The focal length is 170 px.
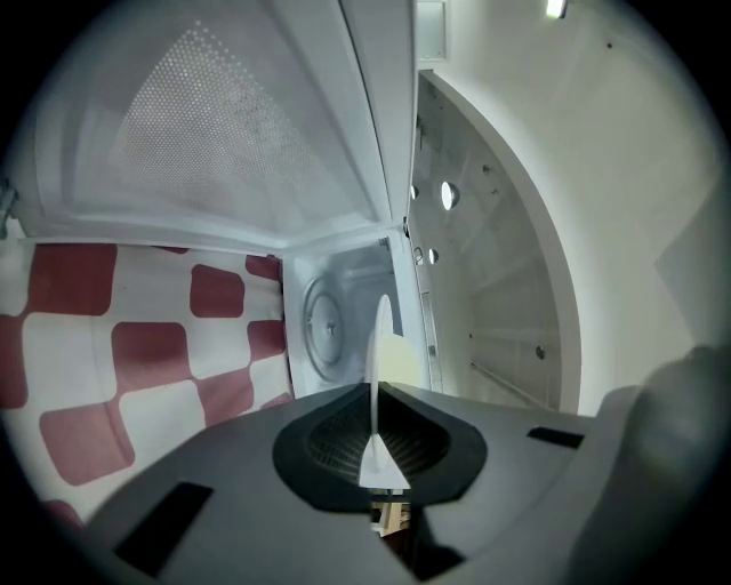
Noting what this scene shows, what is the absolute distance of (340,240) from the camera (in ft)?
0.89

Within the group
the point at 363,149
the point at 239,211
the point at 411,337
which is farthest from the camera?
the point at 411,337

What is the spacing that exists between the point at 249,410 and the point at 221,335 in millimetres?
118

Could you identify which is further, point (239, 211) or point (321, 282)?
point (321, 282)

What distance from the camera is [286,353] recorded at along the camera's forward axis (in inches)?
11.94

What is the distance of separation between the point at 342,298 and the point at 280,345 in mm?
248

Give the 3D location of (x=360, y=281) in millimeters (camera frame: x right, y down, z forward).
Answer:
(-24, -53, 532)

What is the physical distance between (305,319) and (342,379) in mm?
200

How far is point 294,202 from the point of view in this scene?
151mm

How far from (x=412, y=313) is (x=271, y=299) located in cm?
24.5

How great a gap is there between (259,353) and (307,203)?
0.765 ft

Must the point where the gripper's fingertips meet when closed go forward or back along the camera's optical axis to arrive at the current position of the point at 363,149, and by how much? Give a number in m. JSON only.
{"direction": "back", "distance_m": 0.022}

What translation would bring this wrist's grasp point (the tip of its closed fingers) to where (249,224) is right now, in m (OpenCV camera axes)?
(-0.143, -0.138, 0.056)

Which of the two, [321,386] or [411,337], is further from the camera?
[321,386]

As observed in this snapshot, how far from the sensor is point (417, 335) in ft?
0.80

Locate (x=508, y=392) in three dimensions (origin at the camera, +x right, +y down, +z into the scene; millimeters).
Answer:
(3321, 2215, 3116)

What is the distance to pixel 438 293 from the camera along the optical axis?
5.70m

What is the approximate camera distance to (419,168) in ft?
14.87

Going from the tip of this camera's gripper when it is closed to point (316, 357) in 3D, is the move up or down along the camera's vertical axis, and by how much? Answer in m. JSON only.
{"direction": "down", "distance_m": 0.061}

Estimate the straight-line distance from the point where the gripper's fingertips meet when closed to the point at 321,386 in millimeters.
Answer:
262

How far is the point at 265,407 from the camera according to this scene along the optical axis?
227 millimetres

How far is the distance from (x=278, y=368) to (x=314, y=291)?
0.17 meters

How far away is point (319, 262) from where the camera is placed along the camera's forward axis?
38.1cm

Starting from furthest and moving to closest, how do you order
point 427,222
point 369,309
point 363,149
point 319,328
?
point 427,222
point 369,309
point 319,328
point 363,149

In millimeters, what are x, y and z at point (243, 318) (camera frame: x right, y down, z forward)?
(-187, 29, 227)

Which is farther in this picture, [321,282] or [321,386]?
[321,282]

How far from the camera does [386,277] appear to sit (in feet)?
1.68
